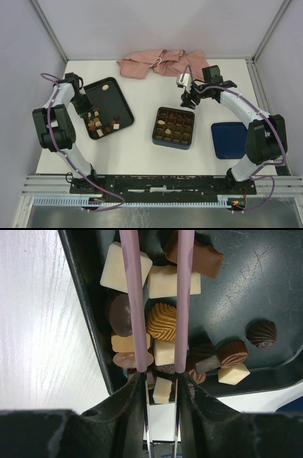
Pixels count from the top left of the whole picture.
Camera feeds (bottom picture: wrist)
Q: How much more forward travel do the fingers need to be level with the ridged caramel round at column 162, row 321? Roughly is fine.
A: around 3 cm
